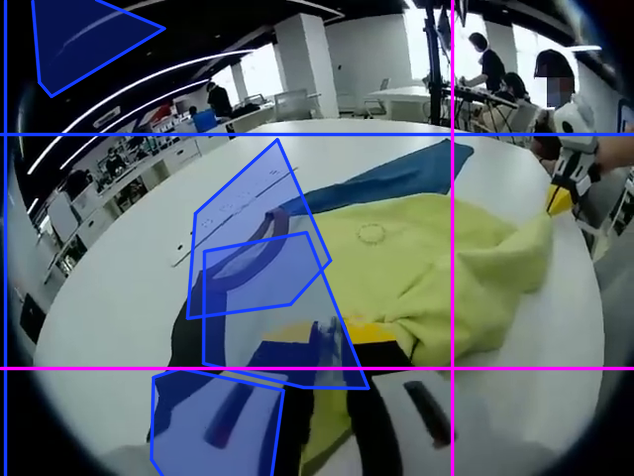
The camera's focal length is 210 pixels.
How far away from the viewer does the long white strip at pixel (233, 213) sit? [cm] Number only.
31.4

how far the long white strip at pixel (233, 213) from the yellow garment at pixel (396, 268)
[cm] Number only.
26.0

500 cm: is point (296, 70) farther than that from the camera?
no

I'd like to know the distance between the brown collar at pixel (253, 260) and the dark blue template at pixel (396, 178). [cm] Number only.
23.5

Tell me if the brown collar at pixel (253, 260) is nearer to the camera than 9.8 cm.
no

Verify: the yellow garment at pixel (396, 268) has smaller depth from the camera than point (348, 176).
yes

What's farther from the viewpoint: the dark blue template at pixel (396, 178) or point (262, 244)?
dark blue template at pixel (396, 178)

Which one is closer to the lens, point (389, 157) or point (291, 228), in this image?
point (291, 228)

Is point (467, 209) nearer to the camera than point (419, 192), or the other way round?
point (467, 209)

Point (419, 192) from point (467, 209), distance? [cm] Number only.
7.8

